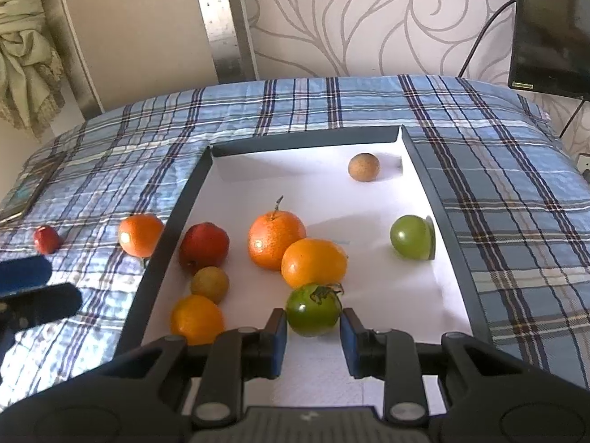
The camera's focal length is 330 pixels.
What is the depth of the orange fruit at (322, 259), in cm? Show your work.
Physical size ~ 3.7 cm
Edges: (281, 265), (347, 257)
Apparent size = sqrt((347 - 281)**2 + (265 - 257)**2) = 66 px
Distance from the camera = focal length * physical size / apparent size = 330 * 3.7 / 66 = 18.5 cm
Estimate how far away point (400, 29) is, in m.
0.487
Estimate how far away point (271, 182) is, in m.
0.287
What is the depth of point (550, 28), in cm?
35.9
